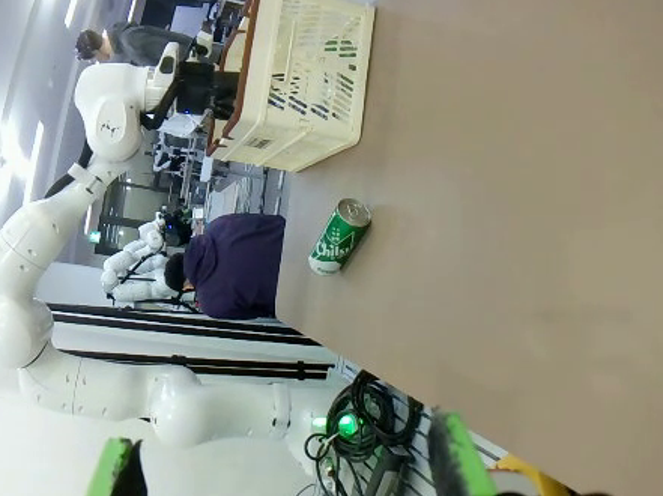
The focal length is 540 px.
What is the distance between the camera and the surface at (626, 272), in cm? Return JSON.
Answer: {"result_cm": 33.8}
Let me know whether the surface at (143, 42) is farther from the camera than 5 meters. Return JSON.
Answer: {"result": false}
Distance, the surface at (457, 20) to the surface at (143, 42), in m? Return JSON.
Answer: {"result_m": 2.238}
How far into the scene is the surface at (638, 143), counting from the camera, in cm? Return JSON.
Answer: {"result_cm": 34.0}
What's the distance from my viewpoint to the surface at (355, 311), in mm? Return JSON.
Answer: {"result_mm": 782}
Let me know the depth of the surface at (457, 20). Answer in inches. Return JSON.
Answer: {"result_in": 23.8}
